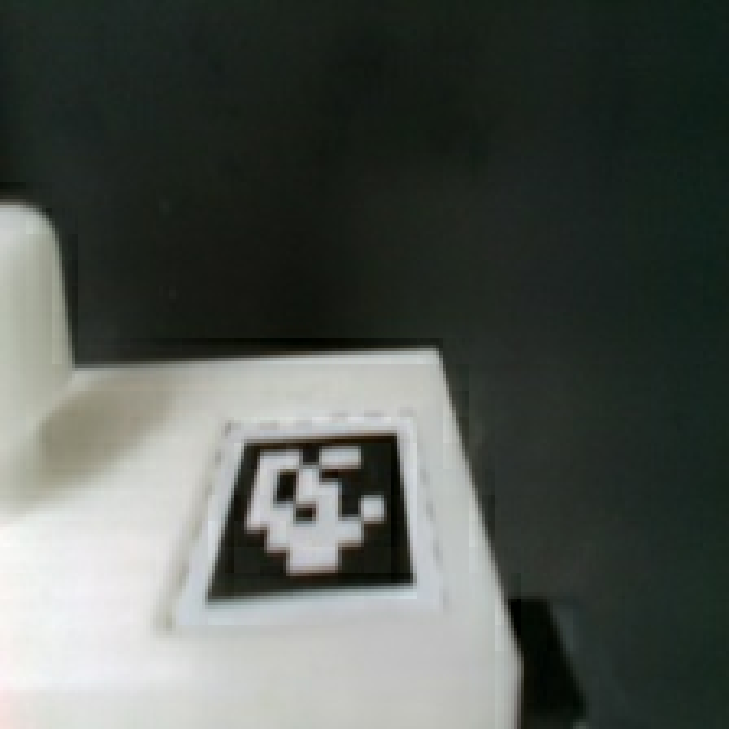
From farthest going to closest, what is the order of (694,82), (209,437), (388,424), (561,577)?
(561,577)
(694,82)
(388,424)
(209,437)

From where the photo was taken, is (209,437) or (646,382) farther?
(646,382)

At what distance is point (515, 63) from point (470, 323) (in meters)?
0.037

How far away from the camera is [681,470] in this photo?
0.146 metres

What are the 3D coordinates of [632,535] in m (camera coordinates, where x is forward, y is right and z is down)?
(0.150, 0.076, 0.029)

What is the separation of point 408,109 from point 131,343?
78 mm

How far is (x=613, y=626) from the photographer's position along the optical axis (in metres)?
0.156

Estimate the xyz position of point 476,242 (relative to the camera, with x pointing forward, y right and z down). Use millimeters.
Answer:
(130, 27, -17)

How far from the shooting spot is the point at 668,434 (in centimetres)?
14.3

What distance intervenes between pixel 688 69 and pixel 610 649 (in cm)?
9.6

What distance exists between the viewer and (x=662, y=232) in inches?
5.15

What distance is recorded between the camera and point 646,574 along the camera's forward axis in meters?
0.153

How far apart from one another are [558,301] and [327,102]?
0.066m

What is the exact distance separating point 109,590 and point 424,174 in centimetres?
10.1

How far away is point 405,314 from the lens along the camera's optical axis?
13.4 cm

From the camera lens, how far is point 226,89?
0.120 metres

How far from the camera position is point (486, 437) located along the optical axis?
0.142m

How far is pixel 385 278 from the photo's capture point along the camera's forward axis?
0.131 meters

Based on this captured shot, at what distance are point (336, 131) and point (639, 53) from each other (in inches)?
2.84

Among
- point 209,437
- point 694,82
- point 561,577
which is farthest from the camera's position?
point 561,577

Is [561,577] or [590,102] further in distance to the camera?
[561,577]

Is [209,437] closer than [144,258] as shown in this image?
Yes

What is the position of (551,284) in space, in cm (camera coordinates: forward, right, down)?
(13.3, 4.7, -1.1)
